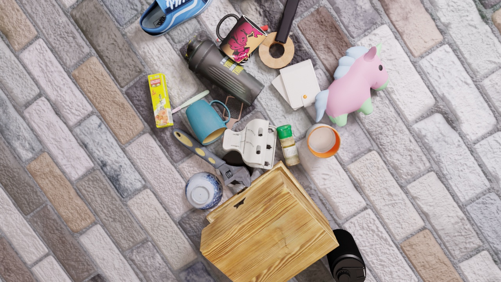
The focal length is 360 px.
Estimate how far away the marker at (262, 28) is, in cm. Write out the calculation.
Edge pixels: (217, 39), (268, 27)
Actual span across the view: about 14.2 cm
Span in the image = sqrt((268 - 217)^2 + (39 - 27)^2) = 52 px
Distance = focal length * actual span / span in the image = 360 * 14.2 / 52 = 98.3 cm
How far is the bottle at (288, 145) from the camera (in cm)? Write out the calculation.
Edge pixels: (282, 125), (293, 165)
Actual span across the view: about 11.4 cm
Span in the image = sqrt((293 - 282)^2 + (165 - 125)^2) = 41 px
Distance = focal length * actual span / span in the image = 360 * 11.4 / 41 = 100.1 cm
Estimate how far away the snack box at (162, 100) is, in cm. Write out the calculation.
Edge pixels: (156, 73), (165, 127)
Actual span across the view: about 15.1 cm
Span in the image = sqrt((165 - 156)^2 + (127 - 73)^2) = 55 px
Distance = focal length * actual span / span in the image = 360 * 15.1 / 55 = 98.8 cm
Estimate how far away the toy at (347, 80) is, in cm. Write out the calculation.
Edge pixels: (381, 44), (331, 121)
Actual span across the view: about 23.3 cm
Span in the image = sqrt((381 - 331)^2 + (121 - 44)^2) = 92 px
Distance = focal length * actual span / span in the image = 360 * 23.3 / 92 = 91.2 cm
